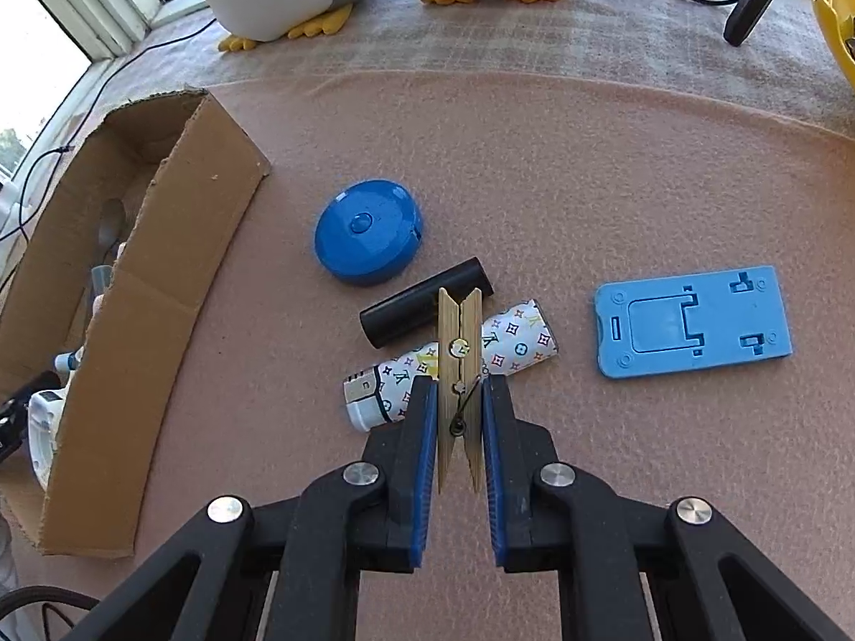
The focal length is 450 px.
### Would the gripper, opening to 74 millimeters, be wide enough for the blue disc? Yes or no?
Yes.

### Using the cardboard box @ (179,162) as the anchor, say whether the blue disc is right or left of it in the image.
Right.

### With respect to the cardboard box @ (179,162), is the black cylinder on the right or the left as seen in the photo?
Right.

